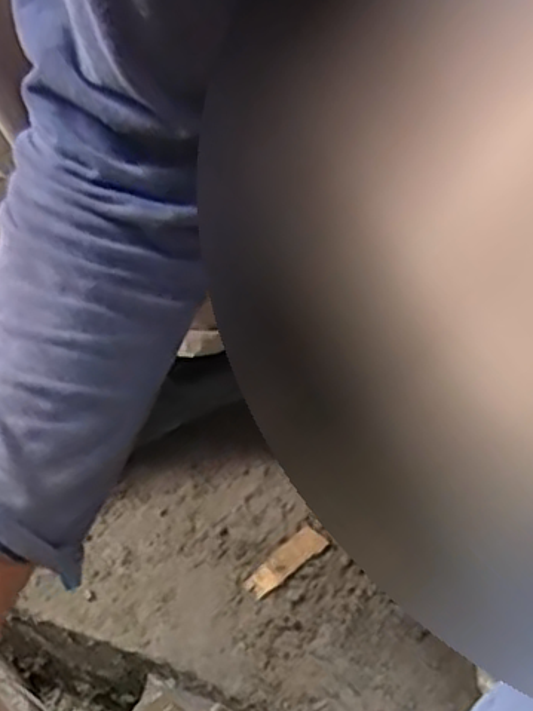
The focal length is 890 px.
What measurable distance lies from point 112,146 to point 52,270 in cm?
5.6

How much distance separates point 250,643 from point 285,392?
259 millimetres

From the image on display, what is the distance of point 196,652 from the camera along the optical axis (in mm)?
525

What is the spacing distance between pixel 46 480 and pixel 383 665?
262 millimetres

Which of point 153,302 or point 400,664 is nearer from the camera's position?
point 153,302

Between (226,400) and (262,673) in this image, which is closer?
(262,673)

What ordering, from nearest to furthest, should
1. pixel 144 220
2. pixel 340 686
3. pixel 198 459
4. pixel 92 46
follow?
pixel 92 46 → pixel 144 220 → pixel 340 686 → pixel 198 459

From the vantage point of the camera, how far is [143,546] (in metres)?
0.569

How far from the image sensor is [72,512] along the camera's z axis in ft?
1.272

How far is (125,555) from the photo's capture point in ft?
1.855

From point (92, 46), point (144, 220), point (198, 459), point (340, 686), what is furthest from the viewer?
point (198, 459)

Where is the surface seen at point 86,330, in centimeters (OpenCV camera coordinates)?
(-7.4, -1.0, 36.9)

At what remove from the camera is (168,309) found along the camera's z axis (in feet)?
1.283

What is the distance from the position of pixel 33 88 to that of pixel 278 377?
15.3cm

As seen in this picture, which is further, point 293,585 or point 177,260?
point 293,585

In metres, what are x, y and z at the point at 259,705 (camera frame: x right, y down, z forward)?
(-0.004, 0.205, 0.510)

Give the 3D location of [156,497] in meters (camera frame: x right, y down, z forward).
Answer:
(-0.073, 0.095, 0.589)

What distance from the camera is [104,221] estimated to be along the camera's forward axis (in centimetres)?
36.9

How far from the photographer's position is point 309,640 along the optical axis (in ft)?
1.744

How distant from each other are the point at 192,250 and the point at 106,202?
0.146 feet

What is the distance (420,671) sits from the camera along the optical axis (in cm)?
52.4

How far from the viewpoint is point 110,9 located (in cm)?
31.9

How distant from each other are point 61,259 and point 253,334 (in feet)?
0.306
